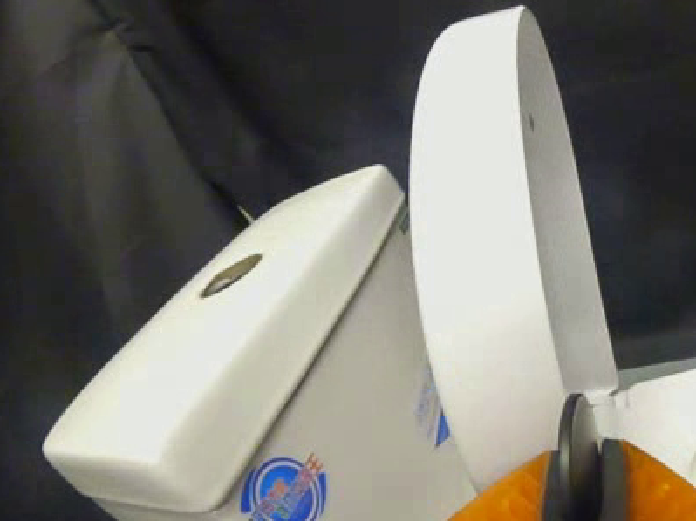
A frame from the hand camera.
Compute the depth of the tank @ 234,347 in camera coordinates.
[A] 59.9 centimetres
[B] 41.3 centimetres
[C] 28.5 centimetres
C

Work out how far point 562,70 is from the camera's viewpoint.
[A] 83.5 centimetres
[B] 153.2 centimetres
A

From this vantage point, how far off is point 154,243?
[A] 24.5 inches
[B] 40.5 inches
B

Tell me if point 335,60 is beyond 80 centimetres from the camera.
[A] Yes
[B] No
A

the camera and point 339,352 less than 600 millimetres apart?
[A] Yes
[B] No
A

